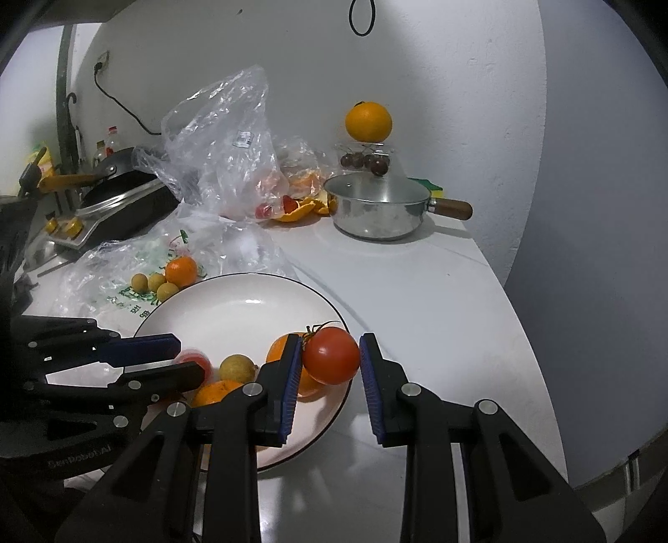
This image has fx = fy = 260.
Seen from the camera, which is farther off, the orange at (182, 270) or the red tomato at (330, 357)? The orange is further.
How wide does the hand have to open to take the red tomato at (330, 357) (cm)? Roughly 2.7 cm.
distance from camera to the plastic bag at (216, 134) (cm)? Looks like 34.8 cm.
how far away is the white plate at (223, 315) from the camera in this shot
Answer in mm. About 224 mm from the camera.
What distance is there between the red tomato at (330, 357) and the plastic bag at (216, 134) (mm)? Around 401 mm.
